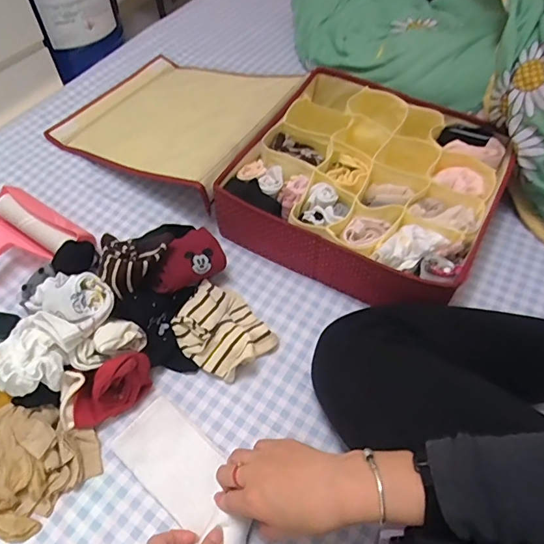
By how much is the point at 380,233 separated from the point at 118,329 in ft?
1.145

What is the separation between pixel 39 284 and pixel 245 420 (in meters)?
0.311

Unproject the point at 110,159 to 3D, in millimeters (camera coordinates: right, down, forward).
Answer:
(-272, -190, 748)

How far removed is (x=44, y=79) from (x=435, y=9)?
130.7 cm

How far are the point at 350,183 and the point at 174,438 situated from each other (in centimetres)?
40.1

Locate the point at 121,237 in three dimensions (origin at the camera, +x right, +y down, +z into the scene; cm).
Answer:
(-23.0, -5.2, 67.6)

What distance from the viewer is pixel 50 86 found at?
155.5cm

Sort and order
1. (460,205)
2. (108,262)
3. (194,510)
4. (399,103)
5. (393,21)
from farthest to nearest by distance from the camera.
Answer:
(393,21)
(399,103)
(460,205)
(108,262)
(194,510)

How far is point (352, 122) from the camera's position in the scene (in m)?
0.710

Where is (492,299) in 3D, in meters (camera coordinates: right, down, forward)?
(0.310, 0.038, 0.630)

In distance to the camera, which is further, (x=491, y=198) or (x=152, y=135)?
(x=152, y=135)

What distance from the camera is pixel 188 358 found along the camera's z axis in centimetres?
54.6

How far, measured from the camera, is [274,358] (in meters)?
0.566

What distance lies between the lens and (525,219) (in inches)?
27.42

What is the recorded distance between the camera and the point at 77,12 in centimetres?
153.1

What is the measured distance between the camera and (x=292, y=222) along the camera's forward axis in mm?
569

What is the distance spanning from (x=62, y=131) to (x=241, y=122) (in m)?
0.350

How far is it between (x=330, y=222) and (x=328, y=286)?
100mm

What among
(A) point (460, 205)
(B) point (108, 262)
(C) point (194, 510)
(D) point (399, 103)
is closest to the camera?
(C) point (194, 510)

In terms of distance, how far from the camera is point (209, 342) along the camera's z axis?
0.546 meters

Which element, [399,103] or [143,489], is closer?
[143,489]

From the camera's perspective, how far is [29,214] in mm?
635
